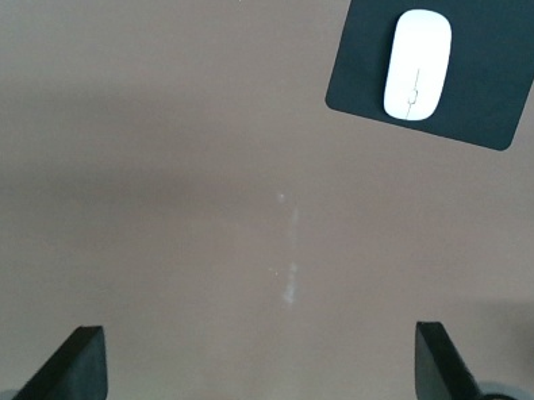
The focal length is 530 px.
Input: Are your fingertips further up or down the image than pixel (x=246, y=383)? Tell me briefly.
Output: In the image, the fingertips appear further up.
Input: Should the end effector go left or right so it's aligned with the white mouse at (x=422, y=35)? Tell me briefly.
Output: I'd say right.
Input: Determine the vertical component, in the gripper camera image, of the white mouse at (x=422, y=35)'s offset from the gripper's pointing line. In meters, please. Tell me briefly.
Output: I'd say 0.129 metres up.
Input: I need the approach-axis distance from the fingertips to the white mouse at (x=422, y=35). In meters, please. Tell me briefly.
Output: I'd say 0.364 metres.
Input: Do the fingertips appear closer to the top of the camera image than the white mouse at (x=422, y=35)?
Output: No.
